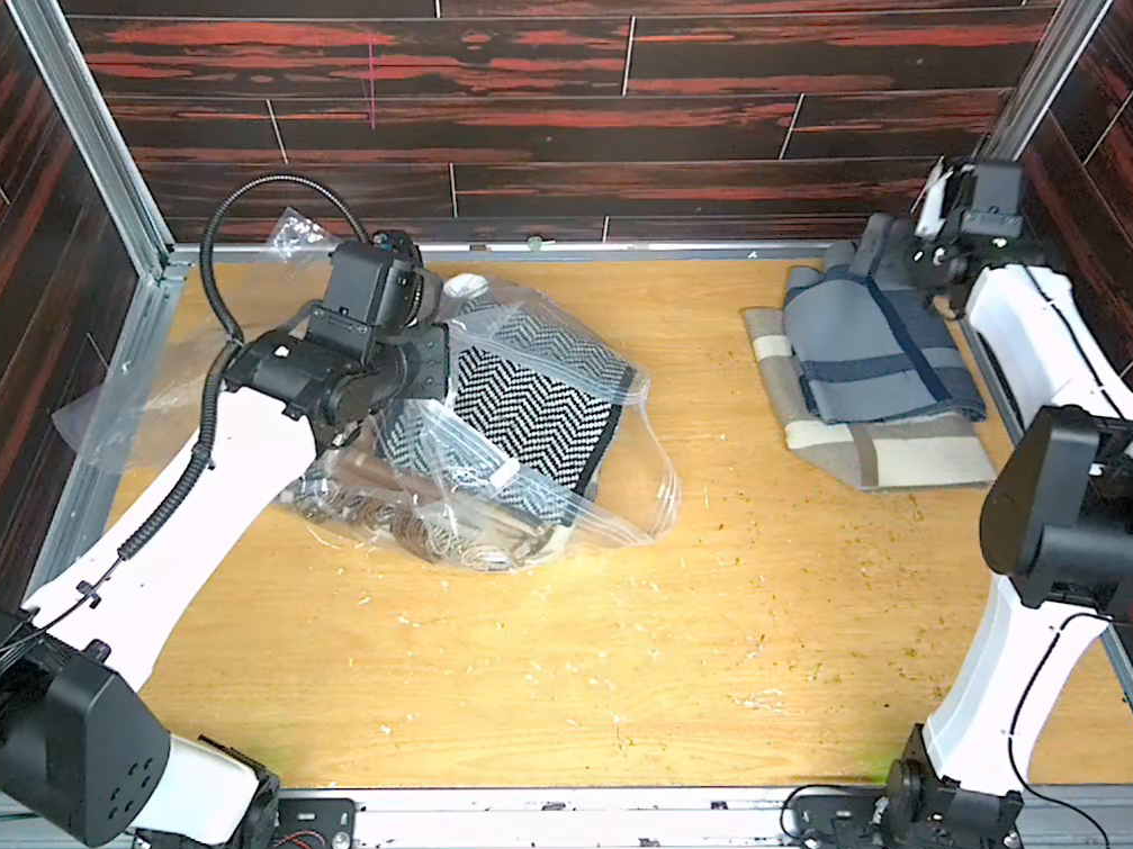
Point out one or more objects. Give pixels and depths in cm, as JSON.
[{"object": "clear plastic vacuum bag", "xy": [542, 443], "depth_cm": 88.0}, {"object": "black white herringbone scarf", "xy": [530, 412], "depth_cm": 89.7}, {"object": "beige striped scarf", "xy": [935, 449], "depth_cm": 96.6}]
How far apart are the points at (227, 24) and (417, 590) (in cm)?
68.7
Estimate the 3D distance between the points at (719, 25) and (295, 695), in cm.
87.2
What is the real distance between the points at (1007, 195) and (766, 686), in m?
0.529
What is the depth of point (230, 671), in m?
0.855
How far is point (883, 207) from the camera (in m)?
1.201
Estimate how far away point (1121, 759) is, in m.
0.801
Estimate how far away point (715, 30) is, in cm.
96.4
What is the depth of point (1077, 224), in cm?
96.9
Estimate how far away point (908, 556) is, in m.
0.936
